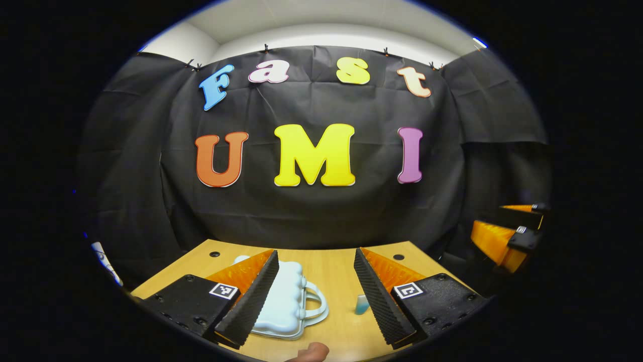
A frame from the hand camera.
how much further back is the desk at pixel (332,274) compared to the suitcase at pixel (286,301)
Use inches. Number only.
=> 10.5
what depth is pixel (295,261) at
Use inches. Number only.
=> 22.6
how far apart pixel (365,258) and the suitcase at pixel (286,301)
Use inches. Number only.
=> 9.2
How much distance lies between pixel (295,261) and the desk at pixel (332,274), point to point in inches? Number only.
=> 6.6
Estimate the true distance between pixel (250,214) and pixel (302,140). Use inches. Number only.
=> 16.9
need distance pixel (213,144) to pixel (315,110)
Use inches. Number only.
=> 20.3
How much farther than pixel (365,258) is pixel (302,140) from the camera in inches? Number only.
=> 20.9
